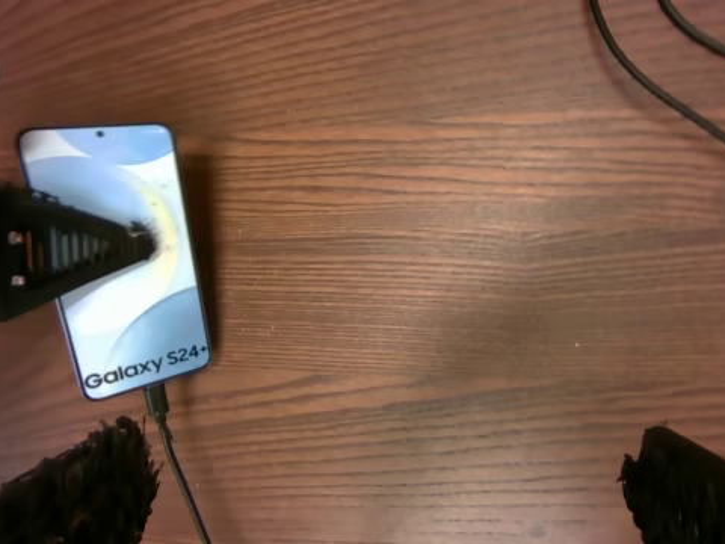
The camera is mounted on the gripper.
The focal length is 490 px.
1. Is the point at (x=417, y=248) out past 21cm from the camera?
yes
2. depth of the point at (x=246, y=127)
34.0cm
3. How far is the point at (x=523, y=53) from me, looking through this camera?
29.1cm
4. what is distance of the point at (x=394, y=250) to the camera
31.4cm
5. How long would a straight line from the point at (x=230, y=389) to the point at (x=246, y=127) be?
18.0cm
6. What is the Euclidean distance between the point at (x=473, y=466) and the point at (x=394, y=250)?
14.5cm
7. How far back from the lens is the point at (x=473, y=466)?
30.4cm
